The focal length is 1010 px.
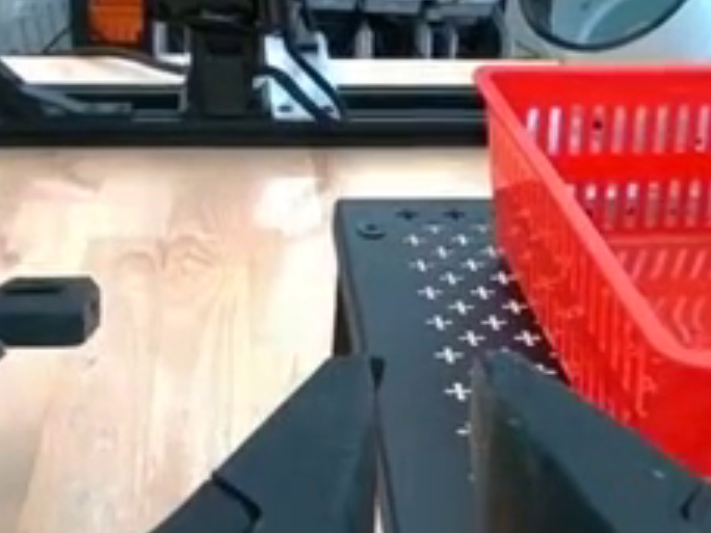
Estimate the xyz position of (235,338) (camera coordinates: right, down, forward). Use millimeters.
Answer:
(-62, 36, 517)

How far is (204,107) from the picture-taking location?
28.10 inches

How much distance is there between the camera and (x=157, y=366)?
49.3cm

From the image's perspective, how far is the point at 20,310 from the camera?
0.369 meters

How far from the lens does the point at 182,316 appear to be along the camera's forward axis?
53.1 centimetres

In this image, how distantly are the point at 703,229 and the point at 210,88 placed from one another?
44.5 centimetres

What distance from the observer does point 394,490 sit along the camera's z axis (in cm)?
23.2

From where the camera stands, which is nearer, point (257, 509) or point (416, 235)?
point (257, 509)

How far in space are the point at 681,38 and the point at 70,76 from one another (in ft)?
1.528

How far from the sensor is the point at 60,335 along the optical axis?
1.213 feet

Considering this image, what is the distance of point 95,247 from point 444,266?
323mm

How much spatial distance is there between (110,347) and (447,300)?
253mm

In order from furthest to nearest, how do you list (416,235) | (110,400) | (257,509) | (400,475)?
(110,400) → (416,235) → (400,475) → (257,509)

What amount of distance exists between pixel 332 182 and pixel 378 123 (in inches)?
2.91

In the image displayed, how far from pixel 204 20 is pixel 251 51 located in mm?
39

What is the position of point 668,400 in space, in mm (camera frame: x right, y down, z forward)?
(60, 25, 197)

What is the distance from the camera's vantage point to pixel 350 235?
33.2 centimetres

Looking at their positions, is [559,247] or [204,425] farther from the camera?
[204,425]

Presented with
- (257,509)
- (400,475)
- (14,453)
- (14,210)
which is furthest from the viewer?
(14,210)

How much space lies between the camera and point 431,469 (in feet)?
0.784

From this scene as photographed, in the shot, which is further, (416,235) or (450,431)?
(416,235)

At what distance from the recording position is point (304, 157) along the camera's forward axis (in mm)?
706

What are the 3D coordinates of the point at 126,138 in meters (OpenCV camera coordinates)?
(-0.162, -0.091, 0.705)
